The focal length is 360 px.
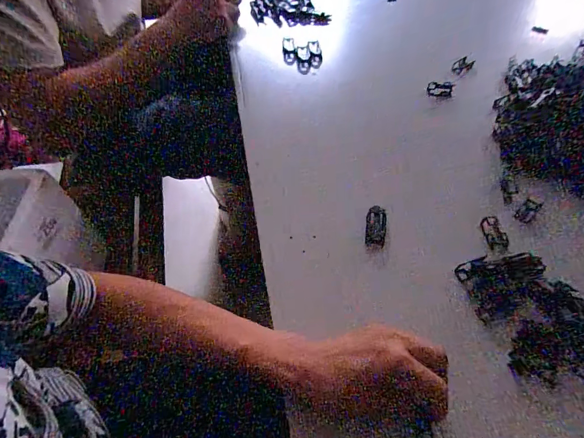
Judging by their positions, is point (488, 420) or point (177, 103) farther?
point (177, 103)

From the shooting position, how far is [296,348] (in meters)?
0.303

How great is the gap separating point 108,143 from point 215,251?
476 millimetres

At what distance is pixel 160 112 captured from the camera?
26.35 inches

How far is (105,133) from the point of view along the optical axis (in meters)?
0.658

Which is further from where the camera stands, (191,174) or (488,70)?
(488,70)

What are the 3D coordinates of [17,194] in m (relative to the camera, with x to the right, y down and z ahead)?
(-0.429, -0.038, 0.557)

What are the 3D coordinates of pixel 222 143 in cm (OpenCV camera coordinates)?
(-14.9, -16.2, 76.4)

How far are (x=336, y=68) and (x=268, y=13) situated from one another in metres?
0.511

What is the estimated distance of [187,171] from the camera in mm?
762

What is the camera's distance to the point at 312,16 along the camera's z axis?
74.3cm

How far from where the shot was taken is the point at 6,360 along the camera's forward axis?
227mm

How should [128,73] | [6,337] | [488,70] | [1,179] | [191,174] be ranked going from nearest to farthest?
[6,337] → [1,179] → [128,73] → [191,174] → [488,70]

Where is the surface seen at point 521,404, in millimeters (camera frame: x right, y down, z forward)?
(209, 168, 324)

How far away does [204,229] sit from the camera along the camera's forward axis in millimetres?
1057

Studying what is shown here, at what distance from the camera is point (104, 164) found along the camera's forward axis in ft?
2.265

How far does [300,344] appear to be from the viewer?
1.006 ft

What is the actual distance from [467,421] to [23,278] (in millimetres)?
388

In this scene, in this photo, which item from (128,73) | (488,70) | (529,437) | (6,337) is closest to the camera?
(6,337)

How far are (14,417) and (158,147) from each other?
570 mm

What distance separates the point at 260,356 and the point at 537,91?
0.575 metres

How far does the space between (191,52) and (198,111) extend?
0.104 metres

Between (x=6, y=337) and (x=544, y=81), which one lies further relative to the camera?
(x=544, y=81)
